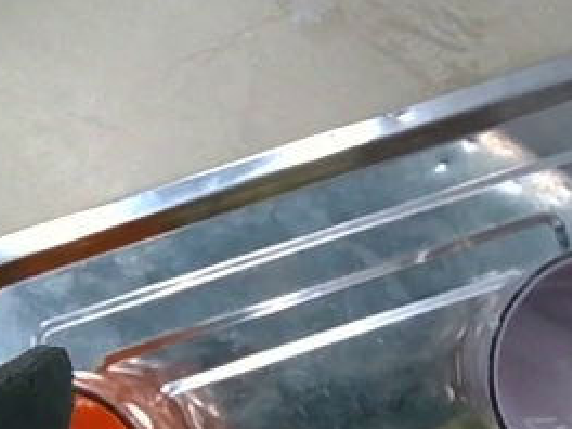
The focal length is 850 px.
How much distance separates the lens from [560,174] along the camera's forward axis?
0.383 m

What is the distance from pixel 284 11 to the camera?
402mm

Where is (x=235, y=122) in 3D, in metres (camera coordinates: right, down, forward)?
(-0.023, -0.042, 0.396)

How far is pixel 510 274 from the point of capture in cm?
37.9

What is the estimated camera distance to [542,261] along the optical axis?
378 mm

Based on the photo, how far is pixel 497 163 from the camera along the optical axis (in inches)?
15.16

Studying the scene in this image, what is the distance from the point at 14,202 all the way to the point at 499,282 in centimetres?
22.4

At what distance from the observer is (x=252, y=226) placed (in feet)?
1.273

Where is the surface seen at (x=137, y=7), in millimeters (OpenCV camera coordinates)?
(-69, -96, 406)

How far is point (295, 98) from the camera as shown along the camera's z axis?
396mm

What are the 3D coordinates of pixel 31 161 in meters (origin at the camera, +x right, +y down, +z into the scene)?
(-0.117, -0.024, 0.399)

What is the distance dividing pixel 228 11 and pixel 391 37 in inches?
3.00

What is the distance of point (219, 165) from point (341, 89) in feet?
0.215

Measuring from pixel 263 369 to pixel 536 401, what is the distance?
132 millimetres

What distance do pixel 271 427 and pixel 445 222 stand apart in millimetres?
121

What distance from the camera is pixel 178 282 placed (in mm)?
387

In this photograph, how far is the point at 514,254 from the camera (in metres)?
0.379

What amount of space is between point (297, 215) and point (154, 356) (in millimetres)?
90
